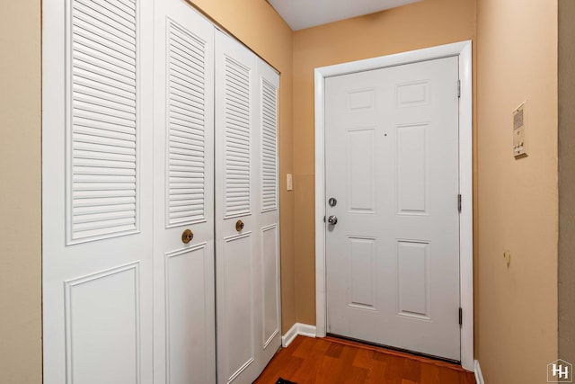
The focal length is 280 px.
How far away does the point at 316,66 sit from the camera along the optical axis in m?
2.20

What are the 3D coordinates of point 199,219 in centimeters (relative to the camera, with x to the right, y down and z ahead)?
(-41, 13, 134)

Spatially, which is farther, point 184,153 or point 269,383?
point 269,383

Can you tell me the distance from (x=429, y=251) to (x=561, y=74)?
1.50m

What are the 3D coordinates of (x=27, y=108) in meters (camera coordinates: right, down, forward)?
(-0.66, -0.21, 0.72)

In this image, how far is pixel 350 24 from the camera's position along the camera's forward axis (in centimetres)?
208

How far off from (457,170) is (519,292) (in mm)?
1074

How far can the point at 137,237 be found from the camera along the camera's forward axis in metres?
1.04

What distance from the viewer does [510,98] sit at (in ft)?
3.43

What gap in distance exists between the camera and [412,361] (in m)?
1.89

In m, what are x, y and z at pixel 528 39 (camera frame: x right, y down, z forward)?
(0.72, -0.45, 0.85)

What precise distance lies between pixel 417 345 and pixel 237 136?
185 cm

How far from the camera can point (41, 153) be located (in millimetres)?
759

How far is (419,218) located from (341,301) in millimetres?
843

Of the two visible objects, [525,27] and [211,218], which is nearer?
[525,27]

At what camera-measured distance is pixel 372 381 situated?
5.60ft

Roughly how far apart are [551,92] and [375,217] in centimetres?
145

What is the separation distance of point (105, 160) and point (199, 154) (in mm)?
445

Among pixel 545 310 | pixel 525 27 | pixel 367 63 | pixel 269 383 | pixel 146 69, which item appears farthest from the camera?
pixel 367 63

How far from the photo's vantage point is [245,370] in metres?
1.64

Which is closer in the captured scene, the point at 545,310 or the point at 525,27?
the point at 545,310

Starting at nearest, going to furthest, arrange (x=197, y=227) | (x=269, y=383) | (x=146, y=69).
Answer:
(x=146, y=69) → (x=197, y=227) → (x=269, y=383)

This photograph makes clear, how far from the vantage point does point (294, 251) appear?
229cm
